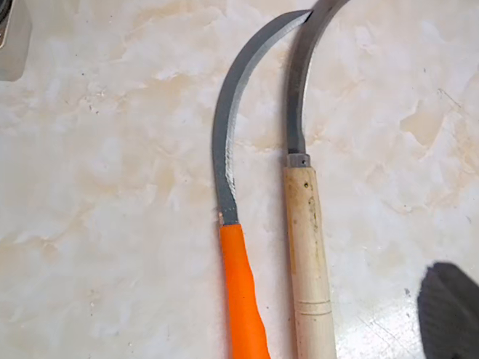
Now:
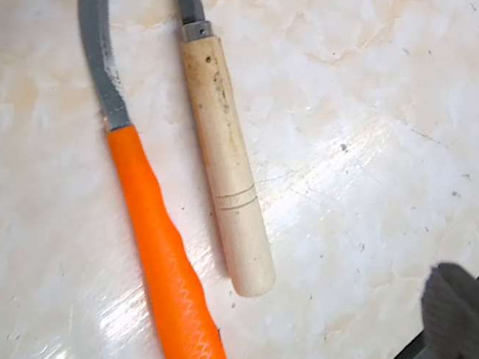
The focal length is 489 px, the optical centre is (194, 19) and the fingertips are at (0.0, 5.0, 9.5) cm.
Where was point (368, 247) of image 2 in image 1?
out of view
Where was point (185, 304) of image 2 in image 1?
out of view
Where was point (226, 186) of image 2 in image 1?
[307, 294]
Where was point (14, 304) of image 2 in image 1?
[128, 350]
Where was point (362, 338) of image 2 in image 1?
out of view
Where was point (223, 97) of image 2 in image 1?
[314, 218]
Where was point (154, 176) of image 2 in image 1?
[250, 271]
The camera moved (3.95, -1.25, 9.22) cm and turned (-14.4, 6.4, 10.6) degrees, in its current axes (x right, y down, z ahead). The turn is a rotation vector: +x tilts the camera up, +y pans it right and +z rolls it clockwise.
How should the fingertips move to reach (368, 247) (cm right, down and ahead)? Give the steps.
In image 1: out of view, so can't triangulate
Depth ≈ 29.4 cm
Right of the camera ≈ 10.4 cm
Down from the camera ≈ 12.9 cm
From the fingertips = (right, down, depth) − fingertips = (10.4, 12.9, 29.4) − (0.0, 5.0, 9.5) = (10.4, 7.9, 19.9) cm
Between the fingers? no
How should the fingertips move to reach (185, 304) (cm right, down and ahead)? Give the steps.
In image 1: out of view, so can't triangulate
Depth ≈ 23.8 cm
Right of the camera ≈ -0.4 cm
Down from the camera ≈ 13.0 cm
From the fingertips = (right, down, depth) − fingertips = (-0.4, 13.0, 23.8) − (0.0, 5.0, 9.5) = (-0.4, 8.0, 14.3) cm
Between the fingers? no
